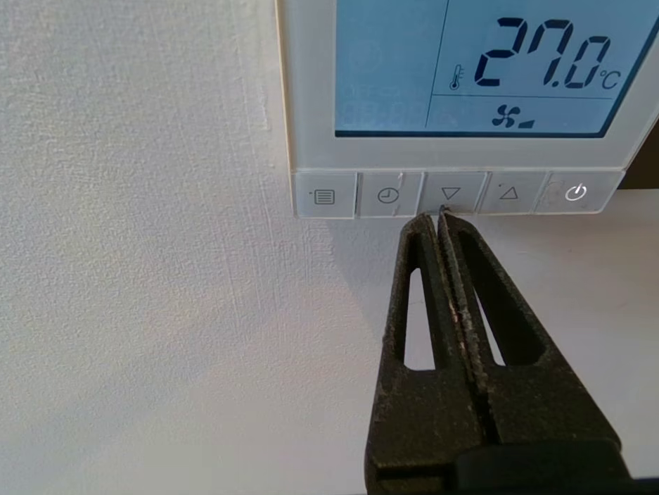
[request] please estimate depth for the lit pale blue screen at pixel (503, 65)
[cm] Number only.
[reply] 8.8
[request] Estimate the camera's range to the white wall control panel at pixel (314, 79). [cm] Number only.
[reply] 8.9
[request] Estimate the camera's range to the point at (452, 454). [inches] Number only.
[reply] 2.6
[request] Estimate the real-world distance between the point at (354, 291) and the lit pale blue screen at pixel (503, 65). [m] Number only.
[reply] 0.098
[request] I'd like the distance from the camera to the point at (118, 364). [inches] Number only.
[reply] 7.4
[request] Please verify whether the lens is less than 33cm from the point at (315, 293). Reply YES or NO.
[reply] YES.
